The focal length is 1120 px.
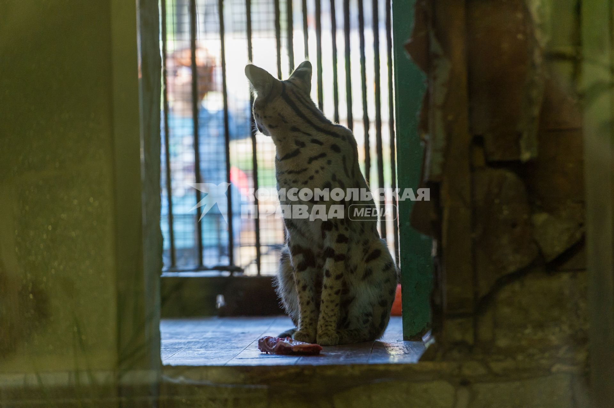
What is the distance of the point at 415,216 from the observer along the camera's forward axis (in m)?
4.87

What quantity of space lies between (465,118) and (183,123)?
7432 mm

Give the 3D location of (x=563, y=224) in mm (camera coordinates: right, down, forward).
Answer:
(1085, 87, 4750)

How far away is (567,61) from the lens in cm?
473

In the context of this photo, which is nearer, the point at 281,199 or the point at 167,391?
the point at 167,391

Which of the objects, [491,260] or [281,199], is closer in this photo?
[491,260]

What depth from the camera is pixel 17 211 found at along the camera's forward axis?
4992mm

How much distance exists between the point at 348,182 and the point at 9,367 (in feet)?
9.85

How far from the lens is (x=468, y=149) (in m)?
4.73

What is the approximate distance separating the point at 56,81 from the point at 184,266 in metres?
6.69

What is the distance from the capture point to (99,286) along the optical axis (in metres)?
4.90

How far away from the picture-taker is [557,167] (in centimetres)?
477

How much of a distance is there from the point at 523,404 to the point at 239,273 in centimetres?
661

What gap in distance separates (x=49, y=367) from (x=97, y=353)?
228 mm

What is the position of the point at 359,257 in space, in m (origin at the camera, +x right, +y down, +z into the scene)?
(0.34, 0.35, 7.40)

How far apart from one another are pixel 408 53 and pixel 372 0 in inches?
235

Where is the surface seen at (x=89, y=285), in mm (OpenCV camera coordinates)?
(-953, 355, 4906)

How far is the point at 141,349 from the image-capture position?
4855mm

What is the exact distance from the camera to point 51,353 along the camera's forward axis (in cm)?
490

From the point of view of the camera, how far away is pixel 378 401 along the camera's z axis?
15.9ft

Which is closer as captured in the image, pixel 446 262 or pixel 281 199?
pixel 446 262
